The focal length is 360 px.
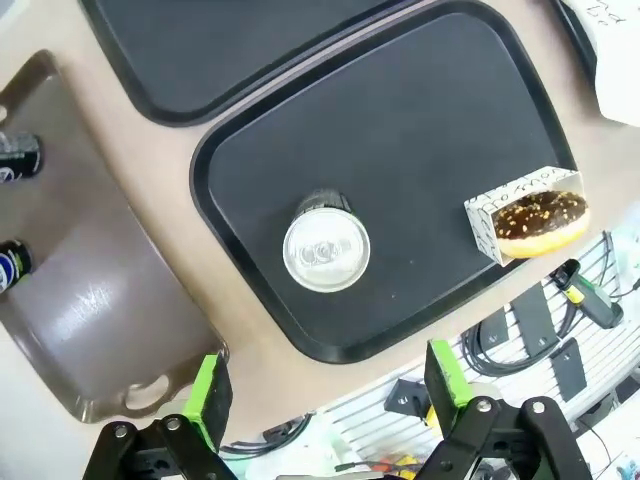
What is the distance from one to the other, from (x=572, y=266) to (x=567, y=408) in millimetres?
376

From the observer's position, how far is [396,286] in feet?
1.128

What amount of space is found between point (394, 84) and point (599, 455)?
0.865 m

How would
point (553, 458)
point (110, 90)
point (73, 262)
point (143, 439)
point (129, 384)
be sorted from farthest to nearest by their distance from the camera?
point (129, 384) > point (73, 262) > point (110, 90) > point (143, 439) > point (553, 458)

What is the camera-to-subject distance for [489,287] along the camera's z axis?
1.099 feet

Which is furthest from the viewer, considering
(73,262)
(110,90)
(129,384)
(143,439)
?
(129,384)

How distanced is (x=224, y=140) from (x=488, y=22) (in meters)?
0.272

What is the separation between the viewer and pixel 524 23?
27.0 cm

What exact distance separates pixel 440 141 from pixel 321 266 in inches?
6.95

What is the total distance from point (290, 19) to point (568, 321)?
24.51 inches

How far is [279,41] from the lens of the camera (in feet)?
0.916

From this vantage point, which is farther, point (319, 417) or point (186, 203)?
point (319, 417)

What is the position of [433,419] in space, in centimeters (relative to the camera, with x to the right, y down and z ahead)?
(19.0, 29.2, 53.8)

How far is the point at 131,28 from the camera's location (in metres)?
0.269

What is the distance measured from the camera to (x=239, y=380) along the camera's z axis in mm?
372

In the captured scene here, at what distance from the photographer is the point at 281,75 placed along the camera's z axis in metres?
0.288

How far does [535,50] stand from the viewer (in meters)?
0.278

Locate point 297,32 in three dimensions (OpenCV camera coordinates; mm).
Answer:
(-19, -184, 277)

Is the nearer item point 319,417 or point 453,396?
point 453,396

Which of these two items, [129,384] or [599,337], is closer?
[129,384]

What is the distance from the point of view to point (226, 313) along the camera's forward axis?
0.350m

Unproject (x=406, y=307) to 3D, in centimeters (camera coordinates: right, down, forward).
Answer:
(8.6, 6.2, 35.0)

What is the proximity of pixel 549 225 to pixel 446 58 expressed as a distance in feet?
0.562
